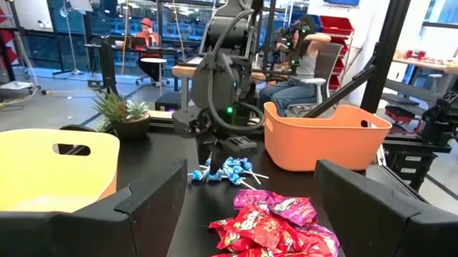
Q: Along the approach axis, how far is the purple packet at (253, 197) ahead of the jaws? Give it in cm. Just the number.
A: 23.8
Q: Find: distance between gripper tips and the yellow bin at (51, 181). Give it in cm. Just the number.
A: 41.2
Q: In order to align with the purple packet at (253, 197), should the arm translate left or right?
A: right
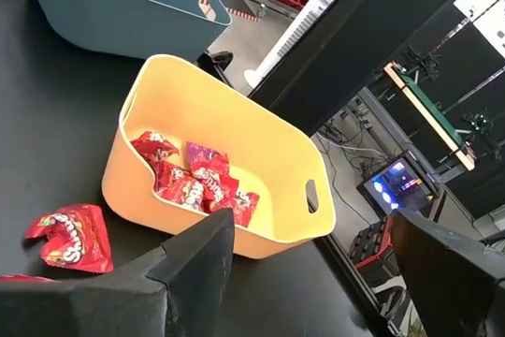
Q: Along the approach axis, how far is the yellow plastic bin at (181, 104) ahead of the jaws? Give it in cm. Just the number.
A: 32.6
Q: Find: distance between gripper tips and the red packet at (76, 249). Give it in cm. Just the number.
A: 25.9
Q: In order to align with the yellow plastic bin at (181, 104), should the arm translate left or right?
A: left
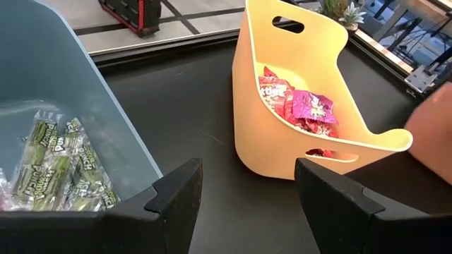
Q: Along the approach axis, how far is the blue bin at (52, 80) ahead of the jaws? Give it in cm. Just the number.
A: 14.4
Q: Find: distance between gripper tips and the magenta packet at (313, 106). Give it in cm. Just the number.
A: 25.5
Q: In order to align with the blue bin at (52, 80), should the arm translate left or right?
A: left
